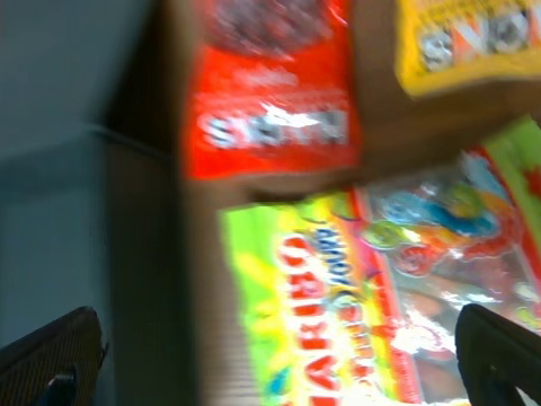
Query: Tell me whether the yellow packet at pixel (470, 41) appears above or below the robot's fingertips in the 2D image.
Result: above
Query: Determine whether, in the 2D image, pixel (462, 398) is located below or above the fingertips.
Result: below
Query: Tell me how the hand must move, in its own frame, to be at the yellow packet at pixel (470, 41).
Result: right: 0.103 metres, up: 0.068 metres and forward: 0.138 metres
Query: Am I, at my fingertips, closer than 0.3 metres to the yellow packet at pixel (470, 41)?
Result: yes
